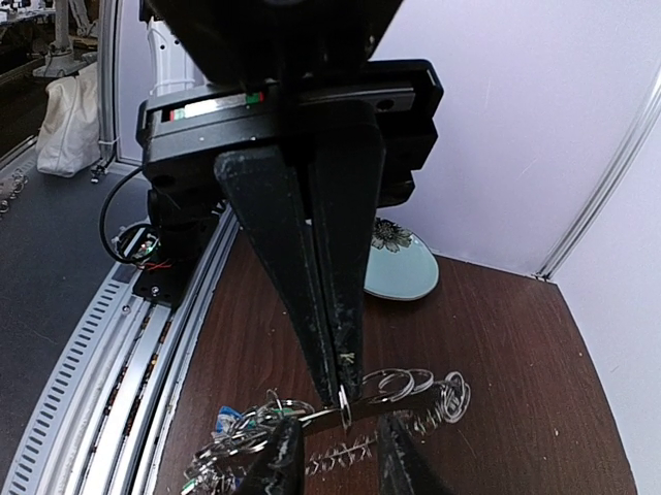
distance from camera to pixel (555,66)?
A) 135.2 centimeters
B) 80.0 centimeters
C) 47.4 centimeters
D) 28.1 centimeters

C) 47.4 centimeters

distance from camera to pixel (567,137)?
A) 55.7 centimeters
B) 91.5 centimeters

A) 55.7 centimeters

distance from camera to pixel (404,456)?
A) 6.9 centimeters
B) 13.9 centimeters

A) 6.9 centimeters

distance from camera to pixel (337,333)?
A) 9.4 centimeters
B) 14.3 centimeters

A) 9.4 centimeters

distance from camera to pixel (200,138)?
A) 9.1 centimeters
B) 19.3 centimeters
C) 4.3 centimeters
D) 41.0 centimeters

A) 9.1 centimeters

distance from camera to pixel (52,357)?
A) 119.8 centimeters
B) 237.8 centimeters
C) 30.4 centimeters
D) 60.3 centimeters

C) 30.4 centimeters

